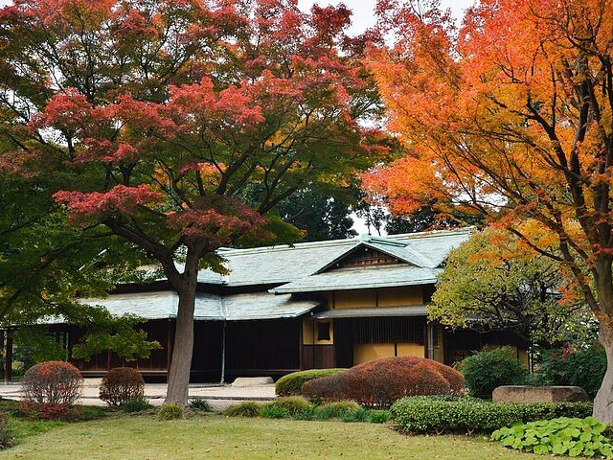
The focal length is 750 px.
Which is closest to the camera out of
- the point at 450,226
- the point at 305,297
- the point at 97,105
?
the point at 450,226

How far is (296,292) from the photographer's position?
31467 mm

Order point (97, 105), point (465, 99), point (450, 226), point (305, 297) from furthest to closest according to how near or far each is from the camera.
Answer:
point (305, 297), point (97, 105), point (450, 226), point (465, 99)

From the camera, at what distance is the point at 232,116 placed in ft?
50.0

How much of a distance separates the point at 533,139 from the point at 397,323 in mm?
18635

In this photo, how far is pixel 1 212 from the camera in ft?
57.7

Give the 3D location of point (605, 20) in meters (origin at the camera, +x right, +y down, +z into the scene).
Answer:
(4.00, -2.79, 10.08)

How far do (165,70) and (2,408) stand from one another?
8645mm

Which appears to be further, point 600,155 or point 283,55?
point 283,55

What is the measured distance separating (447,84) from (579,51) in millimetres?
1988

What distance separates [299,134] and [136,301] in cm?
1934

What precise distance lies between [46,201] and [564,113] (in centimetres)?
1120

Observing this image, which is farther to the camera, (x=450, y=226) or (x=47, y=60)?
(x=47, y=60)

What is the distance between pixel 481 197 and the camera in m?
12.4

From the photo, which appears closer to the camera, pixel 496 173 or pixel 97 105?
pixel 496 173

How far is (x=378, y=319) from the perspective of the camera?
98.2 feet

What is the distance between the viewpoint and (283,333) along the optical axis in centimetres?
3259

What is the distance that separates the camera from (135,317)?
68.0 ft

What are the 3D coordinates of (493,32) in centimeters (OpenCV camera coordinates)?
(261, -275, 1049)

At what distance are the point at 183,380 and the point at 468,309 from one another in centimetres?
859

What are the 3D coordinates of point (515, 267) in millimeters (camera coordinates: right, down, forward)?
(5768, 1043, 20788)

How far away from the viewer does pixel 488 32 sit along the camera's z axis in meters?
10.6

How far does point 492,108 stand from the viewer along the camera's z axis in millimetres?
11183
